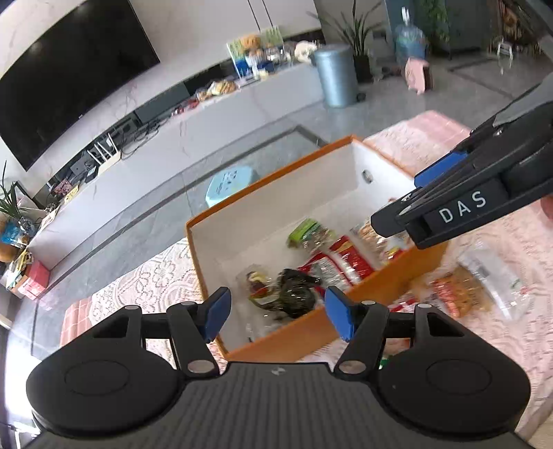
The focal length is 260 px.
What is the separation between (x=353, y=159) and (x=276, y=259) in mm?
203

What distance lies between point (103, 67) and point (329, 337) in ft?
5.586

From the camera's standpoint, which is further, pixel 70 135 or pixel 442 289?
pixel 70 135

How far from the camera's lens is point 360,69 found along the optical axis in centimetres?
159.1

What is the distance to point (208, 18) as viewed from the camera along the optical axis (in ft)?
3.853

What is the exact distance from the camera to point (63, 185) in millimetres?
1407

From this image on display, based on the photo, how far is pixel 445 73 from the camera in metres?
1.507

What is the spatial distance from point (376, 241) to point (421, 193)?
0.764 ft

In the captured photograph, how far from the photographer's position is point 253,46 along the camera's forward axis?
1364mm

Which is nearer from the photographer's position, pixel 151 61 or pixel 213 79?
pixel 151 61

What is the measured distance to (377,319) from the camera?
0.084m

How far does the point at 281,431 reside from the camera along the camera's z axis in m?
0.043

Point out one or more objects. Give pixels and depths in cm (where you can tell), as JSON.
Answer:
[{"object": "clear wrapper", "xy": [490, 273]}, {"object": "orange snack bag", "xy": [452, 290], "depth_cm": 25.0}]

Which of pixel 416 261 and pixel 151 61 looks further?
pixel 151 61

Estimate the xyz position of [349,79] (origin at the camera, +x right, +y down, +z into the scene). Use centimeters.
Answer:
(45.0, -93.6, 136.6)

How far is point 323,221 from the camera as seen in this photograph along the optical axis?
0.413 meters

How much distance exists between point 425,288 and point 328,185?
22.6cm

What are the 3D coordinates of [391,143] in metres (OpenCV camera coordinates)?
(0.245, -0.186, 0.495)
